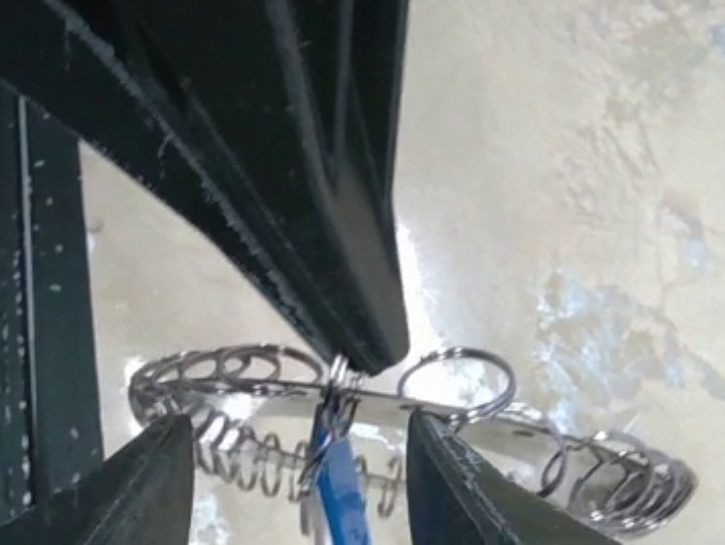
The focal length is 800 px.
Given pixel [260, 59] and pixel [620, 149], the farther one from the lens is pixel [620, 149].
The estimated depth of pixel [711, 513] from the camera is 40.3 cm.
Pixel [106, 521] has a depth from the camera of 8.8 cm.
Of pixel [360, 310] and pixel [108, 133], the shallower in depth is pixel [108, 133].
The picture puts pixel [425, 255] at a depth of 46.8 cm.
